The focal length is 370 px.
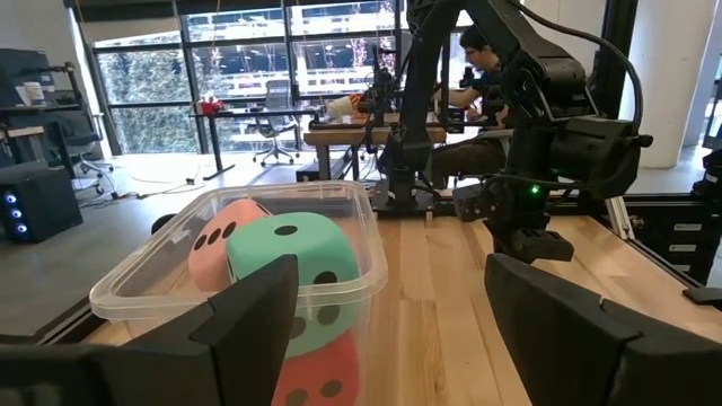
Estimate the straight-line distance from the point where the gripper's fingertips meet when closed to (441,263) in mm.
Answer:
460

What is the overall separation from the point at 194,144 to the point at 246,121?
766mm

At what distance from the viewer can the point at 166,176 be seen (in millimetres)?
4267

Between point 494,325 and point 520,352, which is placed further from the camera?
point 494,325

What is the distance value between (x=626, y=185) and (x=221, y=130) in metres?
4.565

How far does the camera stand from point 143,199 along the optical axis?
12.503ft

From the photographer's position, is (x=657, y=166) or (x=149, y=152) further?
(x=149, y=152)

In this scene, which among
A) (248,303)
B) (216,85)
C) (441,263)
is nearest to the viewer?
(248,303)

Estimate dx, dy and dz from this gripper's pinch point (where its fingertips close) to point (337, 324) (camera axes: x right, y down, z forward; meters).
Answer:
(-0.026, 0.056, 0.122)

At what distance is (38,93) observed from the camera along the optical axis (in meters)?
3.402

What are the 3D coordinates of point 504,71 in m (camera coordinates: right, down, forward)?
(0.161, -0.153, 0.413)

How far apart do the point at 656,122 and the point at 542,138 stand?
13.865 feet

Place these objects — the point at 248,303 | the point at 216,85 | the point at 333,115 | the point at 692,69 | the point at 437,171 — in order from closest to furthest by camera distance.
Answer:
1. the point at 248,303
2. the point at 437,171
3. the point at 333,115
4. the point at 692,69
5. the point at 216,85

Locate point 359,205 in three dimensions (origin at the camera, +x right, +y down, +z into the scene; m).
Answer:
(-0.004, -0.001, 0.373)

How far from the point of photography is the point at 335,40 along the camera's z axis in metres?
4.029

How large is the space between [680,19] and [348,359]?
15.100 feet

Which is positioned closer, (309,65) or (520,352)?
(520,352)

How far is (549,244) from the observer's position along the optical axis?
377 millimetres

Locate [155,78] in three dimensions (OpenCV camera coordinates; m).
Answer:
(-2.493, -1.533, 4.331)

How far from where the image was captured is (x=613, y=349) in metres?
0.060

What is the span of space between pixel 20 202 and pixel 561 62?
3.674m

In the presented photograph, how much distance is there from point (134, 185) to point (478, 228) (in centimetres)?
441.1

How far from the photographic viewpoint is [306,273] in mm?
234

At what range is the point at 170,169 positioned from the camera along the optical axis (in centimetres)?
443.8

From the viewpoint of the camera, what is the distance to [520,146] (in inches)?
16.23

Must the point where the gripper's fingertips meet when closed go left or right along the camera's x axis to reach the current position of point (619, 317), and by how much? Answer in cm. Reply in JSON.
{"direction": "right", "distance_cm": 3.7}

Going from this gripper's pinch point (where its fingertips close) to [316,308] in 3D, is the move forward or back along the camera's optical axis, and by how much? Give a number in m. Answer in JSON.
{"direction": "forward", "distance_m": 0.115}
